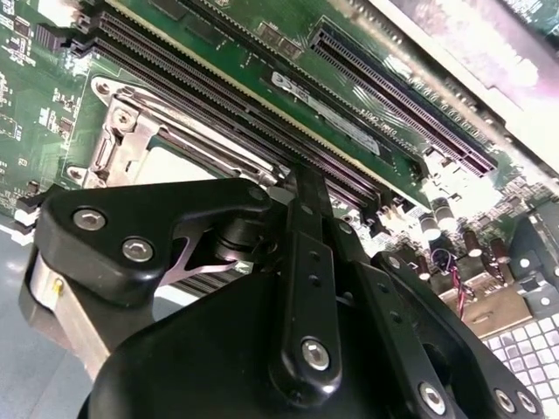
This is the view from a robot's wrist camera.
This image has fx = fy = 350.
What's the depth of the surface at x=428, y=168 in this frame?
=> It's 0.147 m away.
What's the depth of the surface at x=439, y=161 in this frame?
=> It's 0.148 m away.
What's the depth of the surface at x=480, y=183 in this frame?
=> It's 0.155 m away.
What's the depth of the surface at x=45, y=66 in this frame?
=> It's 0.138 m away.
